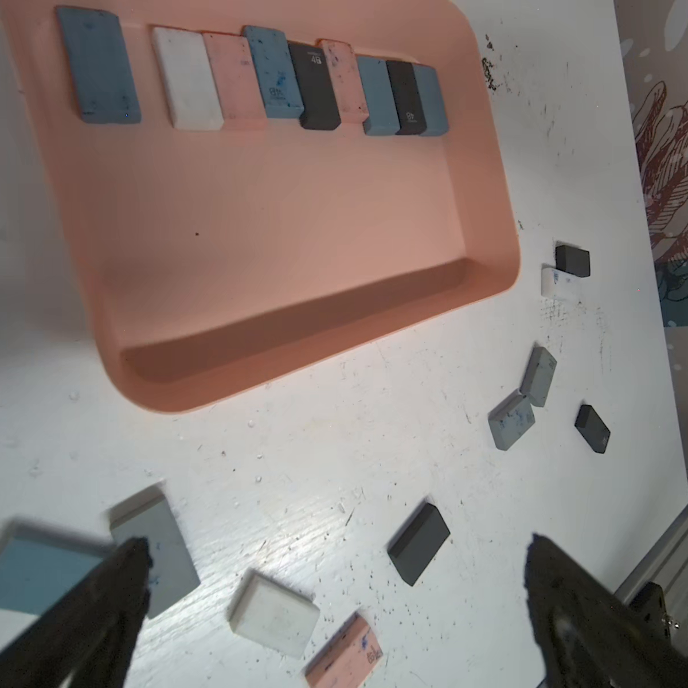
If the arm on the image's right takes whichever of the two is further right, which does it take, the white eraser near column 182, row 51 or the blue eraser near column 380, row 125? the blue eraser
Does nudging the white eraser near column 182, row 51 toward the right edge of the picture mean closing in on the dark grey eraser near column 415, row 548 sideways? yes
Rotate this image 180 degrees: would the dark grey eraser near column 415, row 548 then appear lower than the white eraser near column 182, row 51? no
